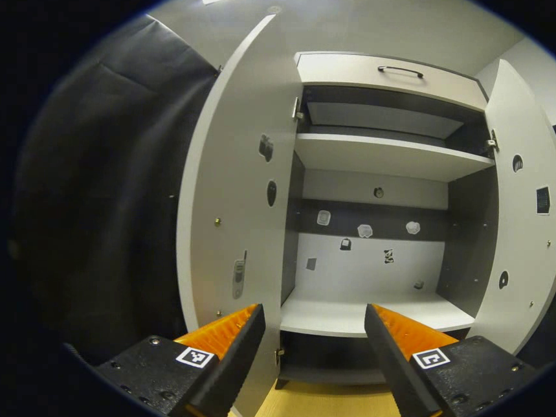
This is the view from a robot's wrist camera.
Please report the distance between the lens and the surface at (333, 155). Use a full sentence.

The distance between the lens and the surface at (333, 155) is 47.8 cm.

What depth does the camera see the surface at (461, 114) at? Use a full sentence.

In this image, the depth of the surface at (461, 114) is roughly 32.0 cm.

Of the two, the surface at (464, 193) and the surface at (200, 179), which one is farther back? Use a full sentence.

In this photo, of the surface at (464, 193) and the surface at (200, 179), the more distant one is the surface at (464, 193).

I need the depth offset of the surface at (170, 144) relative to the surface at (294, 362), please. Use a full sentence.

The surface at (170, 144) is more remote from the camera than the surface at (294, 362) by 20.0 cm.

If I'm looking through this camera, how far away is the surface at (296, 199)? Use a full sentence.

The distance from the camera to the surface at (296, 199) comes out to 56.0 cm.

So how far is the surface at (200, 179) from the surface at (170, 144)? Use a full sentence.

The distance from the surface at (200, 179) to the surface at (170, 144) is 59.4 cm.

